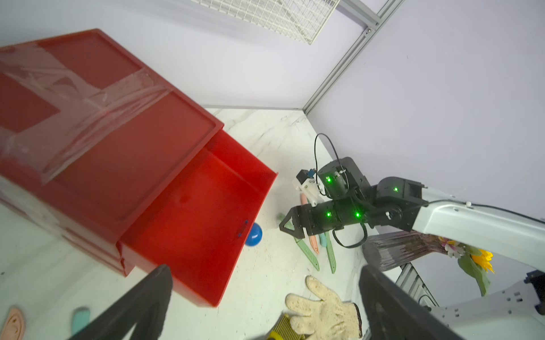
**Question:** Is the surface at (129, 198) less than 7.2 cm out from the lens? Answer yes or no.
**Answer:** no

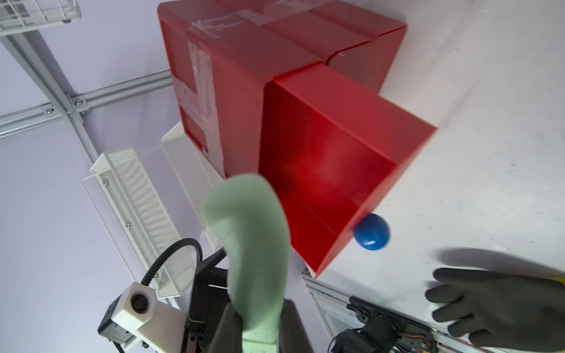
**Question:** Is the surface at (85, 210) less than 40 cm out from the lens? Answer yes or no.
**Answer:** no

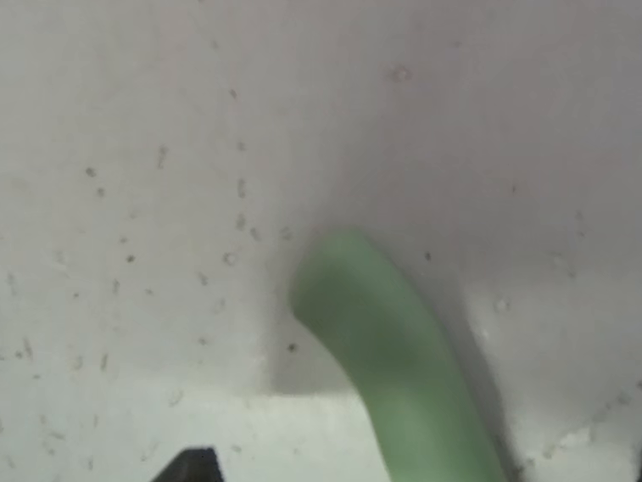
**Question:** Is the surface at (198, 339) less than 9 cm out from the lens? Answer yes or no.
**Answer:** no

